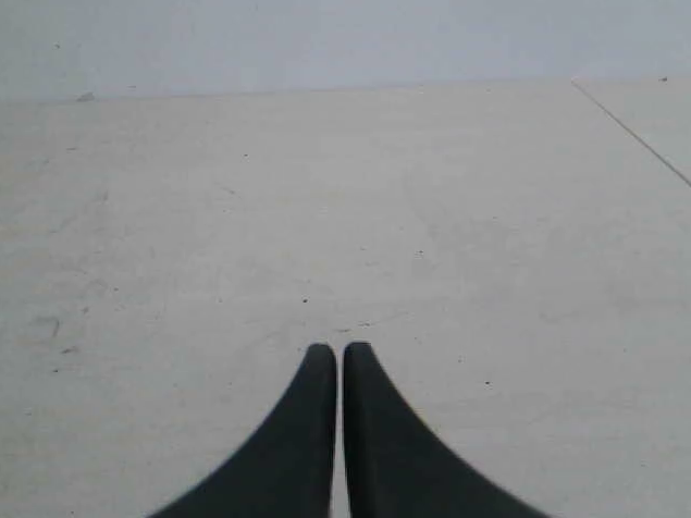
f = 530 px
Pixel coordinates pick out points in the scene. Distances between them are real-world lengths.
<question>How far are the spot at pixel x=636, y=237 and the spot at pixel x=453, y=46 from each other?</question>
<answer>around 0.327 m</answer>
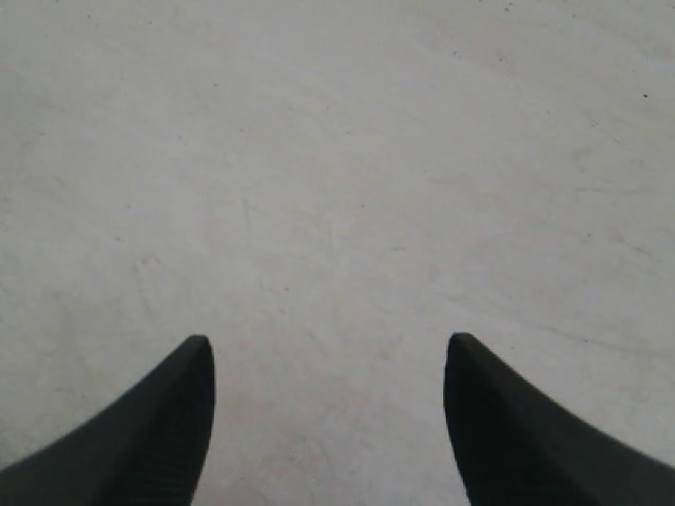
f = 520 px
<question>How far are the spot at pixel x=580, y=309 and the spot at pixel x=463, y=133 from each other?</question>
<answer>around 0.081 m</answer>
